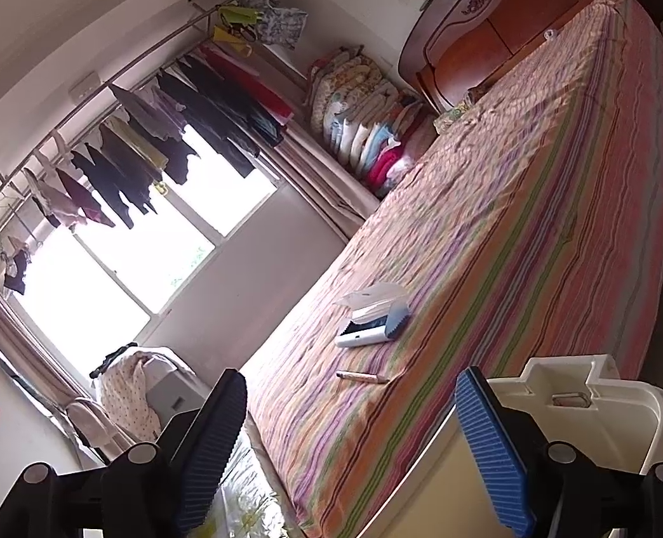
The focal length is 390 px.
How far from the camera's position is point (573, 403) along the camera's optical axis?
0.654 ft

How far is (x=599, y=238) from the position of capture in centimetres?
50.2

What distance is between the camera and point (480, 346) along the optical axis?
1.365ft

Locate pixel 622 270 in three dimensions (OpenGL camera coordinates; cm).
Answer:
(46.6, 0.1, -50.1)

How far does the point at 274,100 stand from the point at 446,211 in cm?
221.5

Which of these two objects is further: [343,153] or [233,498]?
[343,153]

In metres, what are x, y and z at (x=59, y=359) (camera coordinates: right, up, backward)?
(-1.923, -0.615, -2.210)

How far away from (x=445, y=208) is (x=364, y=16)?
220.2cm

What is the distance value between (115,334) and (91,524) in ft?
9.754

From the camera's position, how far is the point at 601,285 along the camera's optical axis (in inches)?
18.88

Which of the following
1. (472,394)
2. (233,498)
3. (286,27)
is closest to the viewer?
(472,394)

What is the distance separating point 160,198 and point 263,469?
2.790m

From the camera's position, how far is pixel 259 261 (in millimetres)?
2991

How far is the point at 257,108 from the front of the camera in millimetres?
2554

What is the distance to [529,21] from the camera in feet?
4.831

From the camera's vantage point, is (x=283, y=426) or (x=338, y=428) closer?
(x=338, y=428)

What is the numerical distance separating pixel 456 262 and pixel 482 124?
0.976m

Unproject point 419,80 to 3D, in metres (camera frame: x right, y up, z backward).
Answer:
(0.581, 1.276, -2.381)

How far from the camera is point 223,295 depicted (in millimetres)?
2865

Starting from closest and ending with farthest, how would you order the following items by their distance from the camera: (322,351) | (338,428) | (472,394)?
(472,394) → (338,428) → (322,351)

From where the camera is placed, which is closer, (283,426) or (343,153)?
(283,426)

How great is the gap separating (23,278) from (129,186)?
3.001ft

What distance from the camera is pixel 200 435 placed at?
0.249 feet
